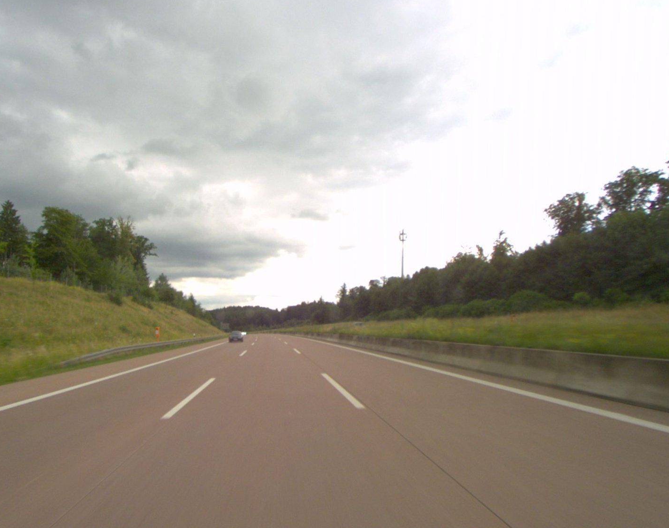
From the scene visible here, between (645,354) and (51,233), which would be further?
(51,233)

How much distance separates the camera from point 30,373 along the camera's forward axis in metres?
14.0

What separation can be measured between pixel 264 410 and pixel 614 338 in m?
7.72

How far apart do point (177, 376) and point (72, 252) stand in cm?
6690

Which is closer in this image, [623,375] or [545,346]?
[623,375]

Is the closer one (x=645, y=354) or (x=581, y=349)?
(x=645, y=354)

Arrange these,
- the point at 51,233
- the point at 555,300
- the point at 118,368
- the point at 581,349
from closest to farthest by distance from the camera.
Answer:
the point at 581,349 < the point at 118,368 < the point at 555,300 < the point at 51,233

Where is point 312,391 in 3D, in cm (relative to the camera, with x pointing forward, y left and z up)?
(1056, 60, -325)

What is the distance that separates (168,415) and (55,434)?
2.01 meters

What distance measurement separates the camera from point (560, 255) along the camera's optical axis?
6925cm

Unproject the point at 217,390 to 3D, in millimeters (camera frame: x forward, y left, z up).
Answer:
(11055, 3260, -3450)

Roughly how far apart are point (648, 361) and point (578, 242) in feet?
208

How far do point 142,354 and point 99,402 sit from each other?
19162mm

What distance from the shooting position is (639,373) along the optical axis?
26.6ft

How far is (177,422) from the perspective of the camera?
709 centimetres

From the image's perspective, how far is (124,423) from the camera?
707 cm

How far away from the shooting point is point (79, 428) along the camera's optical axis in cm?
666

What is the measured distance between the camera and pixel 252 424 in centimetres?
701

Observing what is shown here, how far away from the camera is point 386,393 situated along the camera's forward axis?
10098 millimetres

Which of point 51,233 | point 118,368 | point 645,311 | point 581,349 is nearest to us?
point 581,349

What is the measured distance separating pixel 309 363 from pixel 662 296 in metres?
49.5

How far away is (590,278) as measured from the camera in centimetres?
5772

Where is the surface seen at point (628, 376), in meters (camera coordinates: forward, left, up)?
(8.26, -5.17, -2.09)
